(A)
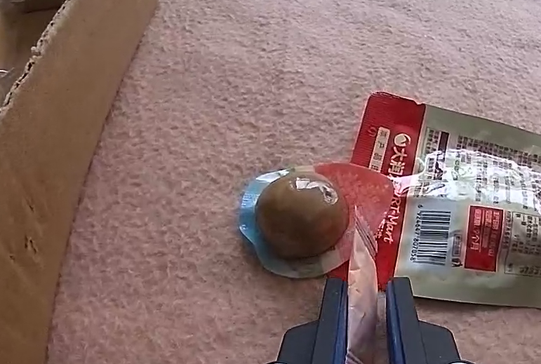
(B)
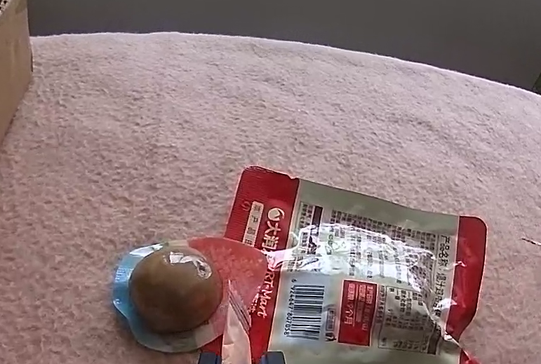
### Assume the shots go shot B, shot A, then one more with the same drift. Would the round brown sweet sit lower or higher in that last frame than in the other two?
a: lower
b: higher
b

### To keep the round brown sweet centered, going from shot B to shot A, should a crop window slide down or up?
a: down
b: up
b

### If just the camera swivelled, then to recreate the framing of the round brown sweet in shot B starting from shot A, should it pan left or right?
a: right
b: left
a

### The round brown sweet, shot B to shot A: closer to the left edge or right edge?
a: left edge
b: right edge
b

